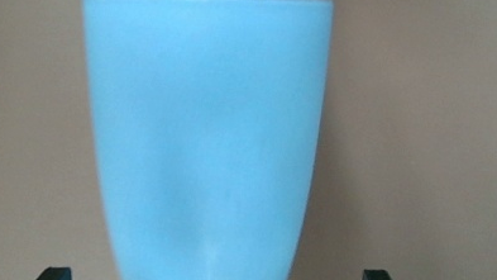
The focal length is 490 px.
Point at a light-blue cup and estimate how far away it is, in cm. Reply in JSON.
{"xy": [209, 84], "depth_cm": 19.1}
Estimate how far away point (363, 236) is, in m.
0.478
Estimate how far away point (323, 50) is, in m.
0.220
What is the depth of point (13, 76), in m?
0.544
